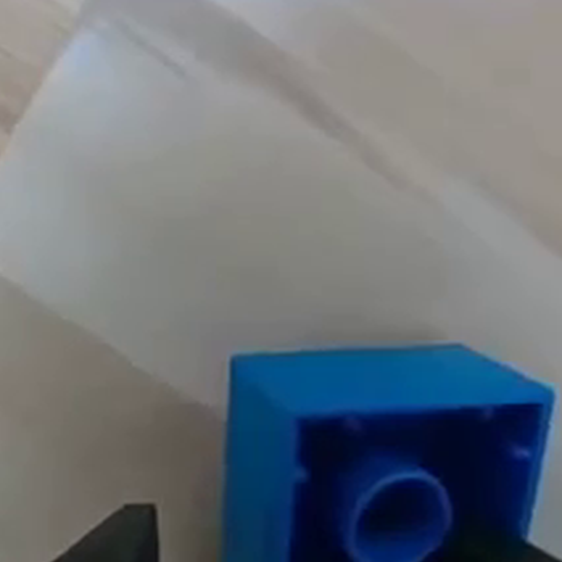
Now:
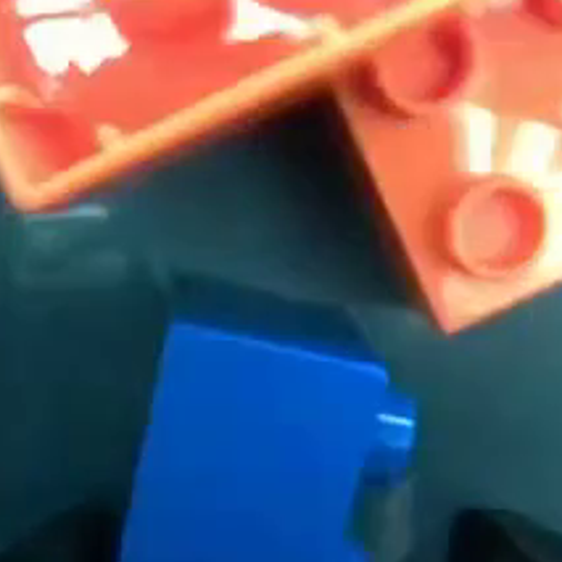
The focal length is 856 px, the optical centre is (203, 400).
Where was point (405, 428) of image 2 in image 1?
moved
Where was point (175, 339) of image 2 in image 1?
moved
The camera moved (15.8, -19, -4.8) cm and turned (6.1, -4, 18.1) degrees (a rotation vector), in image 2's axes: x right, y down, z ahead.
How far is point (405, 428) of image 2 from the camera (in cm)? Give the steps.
Same point in image 1: it moved, so can't triangulate
Depth: about 8.0 cm
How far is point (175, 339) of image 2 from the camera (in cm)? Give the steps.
Same point in image 1: it moved, so can't triangulate
Depth: about 7.5 cm
